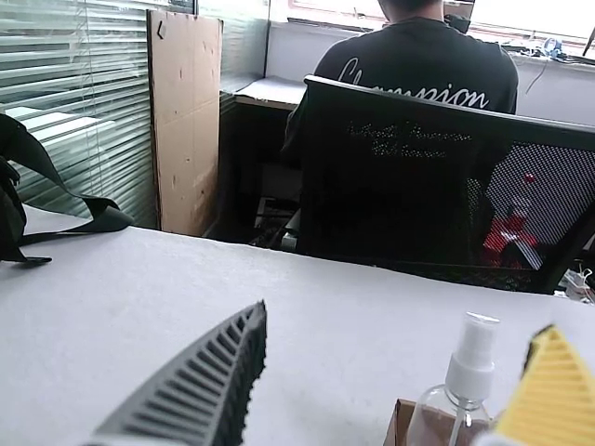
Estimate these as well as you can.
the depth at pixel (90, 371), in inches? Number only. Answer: 13
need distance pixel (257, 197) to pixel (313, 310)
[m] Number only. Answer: 1.61
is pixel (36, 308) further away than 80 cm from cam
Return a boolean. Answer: False
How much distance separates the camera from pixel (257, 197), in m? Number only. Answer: 2.02
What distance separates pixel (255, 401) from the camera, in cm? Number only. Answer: 33
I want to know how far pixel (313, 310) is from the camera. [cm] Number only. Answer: 44
